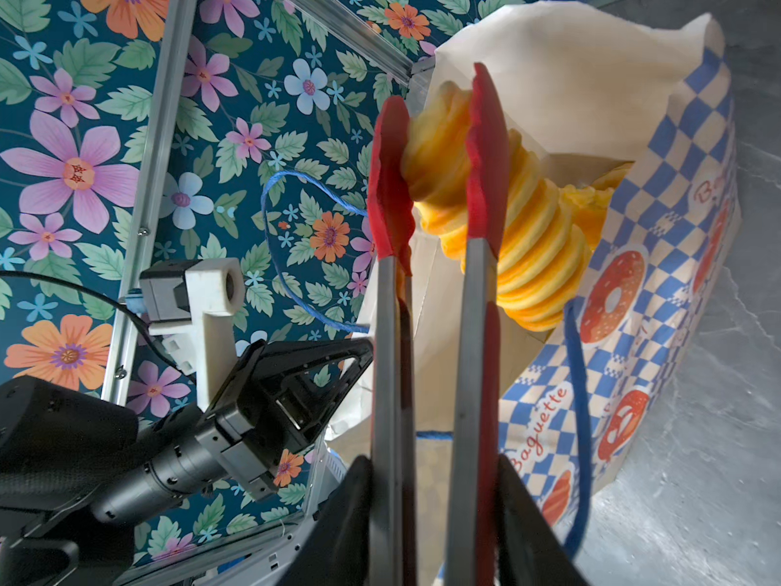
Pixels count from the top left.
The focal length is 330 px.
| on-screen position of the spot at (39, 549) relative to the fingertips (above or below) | Below. |
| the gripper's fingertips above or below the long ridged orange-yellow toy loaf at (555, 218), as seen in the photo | Below. |
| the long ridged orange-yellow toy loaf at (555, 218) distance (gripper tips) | 10.9 centimeters. |
